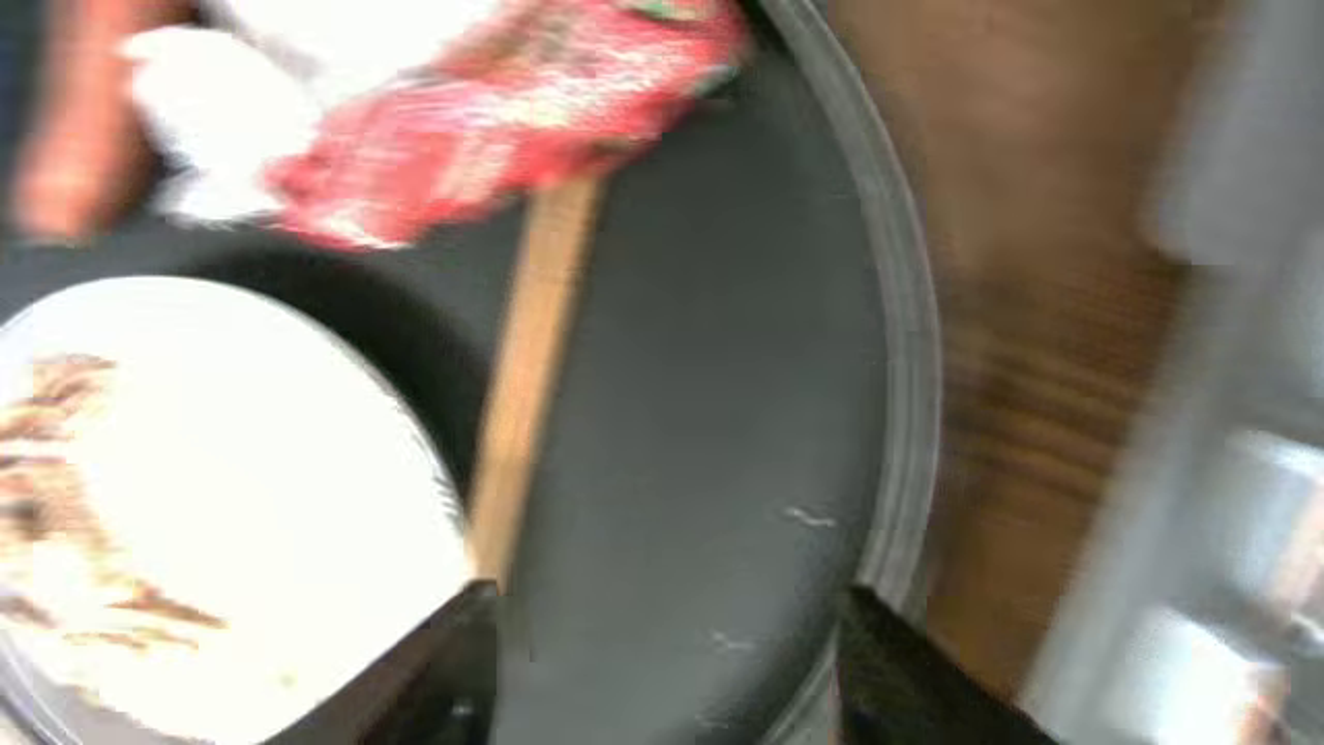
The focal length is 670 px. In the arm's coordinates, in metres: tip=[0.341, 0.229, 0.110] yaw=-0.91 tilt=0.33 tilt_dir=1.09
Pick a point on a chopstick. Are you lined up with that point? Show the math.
Chopstick: at (526, 354)
Going straight down, the gripper lands at: (712, 435)
Error right in the image: about -0.059 m
Error up in the image: about 0.025 m
Image right, in the arm's axes = (cos(yaw), sin(yaw)) = (cos(-0.91), sin(-0.91)) = (0.614, -0.790)
Image up, in the arm's axes = (-sin(yaw), cos(yaw)) = (0.790, 0.614)
Move = error right * image right + error up * image up = -0.059 * (0.614, -0.790) + 0.025 * (0.790, 0.614) = (-0.016, 0.062) m
New position = tip + move = (0.341, 0.229) + (-0.016, 0.062) = (0.325, 0.291) m
Distance to move = sqrt((-0.016)^2 + 0.062^2) = 0.064 m
Lined up (within 0.02 m)? 0.064 >= 0.02, so no
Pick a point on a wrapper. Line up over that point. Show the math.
Wrapper: at (497, 114)
Going straight down, the gripper lands at: (712, 435)
Error right in the image: about -0.059 m
Error up in the image: about 0.093 m
Image right, in the arm's axes = (cos(yaw), sin(yaw)) = (cos(-0.91), sin(-0.91)) = (0.614, -0.790)
Image up, in the arm's axes = (-sin(yaw), cos(yaw)) = (0.790, 0.614)
Move = error right * image right + error up * image up = -0.059 * (0.614, -0.790) + 0.093 * (0.790, 0.614) = (0.037, 0.104) m
New position = tip + move = (0.341, 0.229) + (0.037, 0.104) = (0.378, 0.333) m
Distance to move = sqrt(0.037^2 + 0.104^2) = 0.110 m
Already lined up (within 0.02 m)? 0.110 >= 0.02, so no
